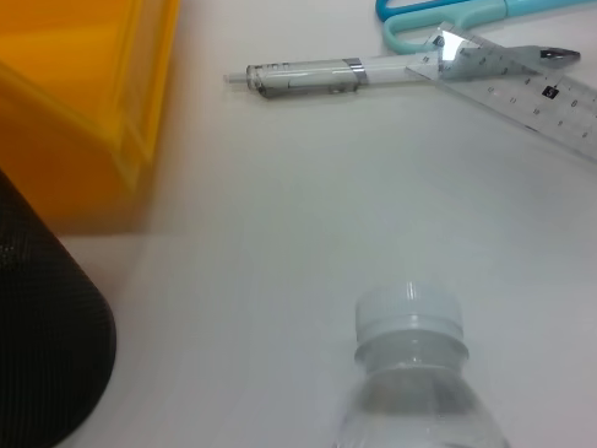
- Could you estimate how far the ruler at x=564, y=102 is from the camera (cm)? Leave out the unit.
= 30.2
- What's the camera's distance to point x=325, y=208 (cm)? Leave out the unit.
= 30.0
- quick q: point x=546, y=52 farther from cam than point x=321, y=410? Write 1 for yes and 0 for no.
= 1
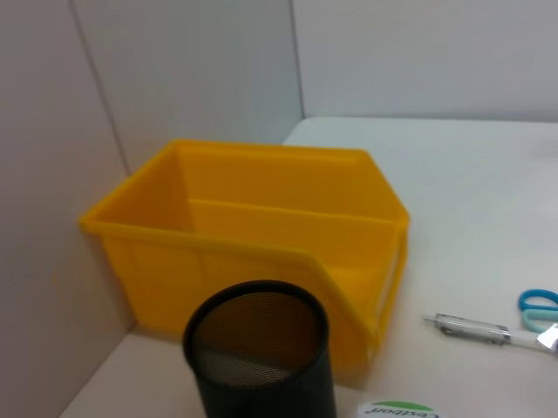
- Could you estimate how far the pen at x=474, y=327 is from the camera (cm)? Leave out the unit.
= 40.3
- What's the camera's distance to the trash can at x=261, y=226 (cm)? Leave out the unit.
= 49.4
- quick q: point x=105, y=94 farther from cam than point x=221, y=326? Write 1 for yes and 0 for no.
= 1
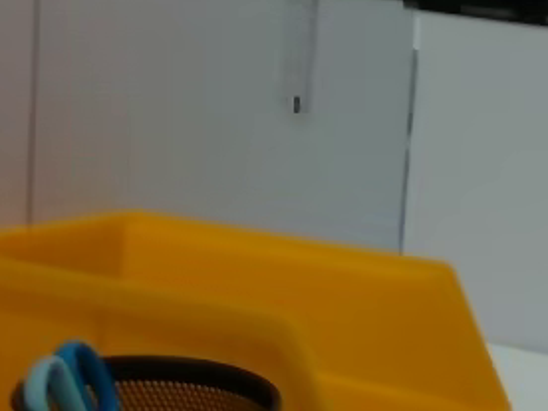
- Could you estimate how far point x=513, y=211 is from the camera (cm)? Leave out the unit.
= 87.1
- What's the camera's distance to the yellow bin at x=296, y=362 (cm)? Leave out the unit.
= 42.1
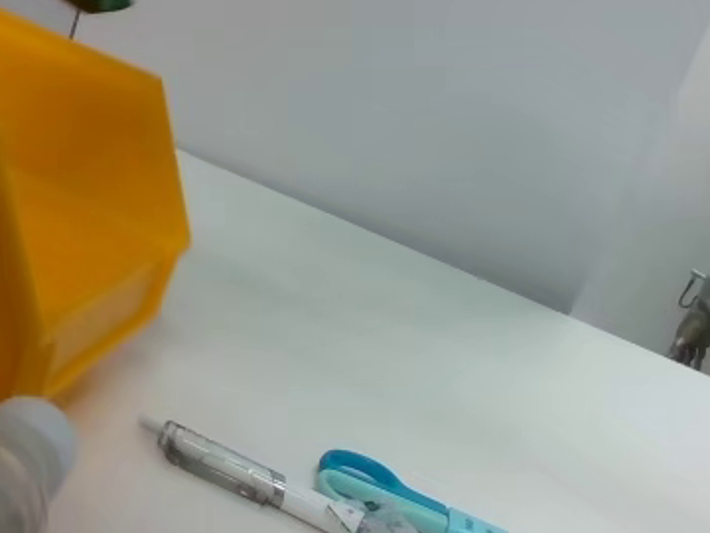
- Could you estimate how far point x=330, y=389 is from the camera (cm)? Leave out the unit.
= 56.9
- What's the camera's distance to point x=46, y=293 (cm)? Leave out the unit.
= 50.5
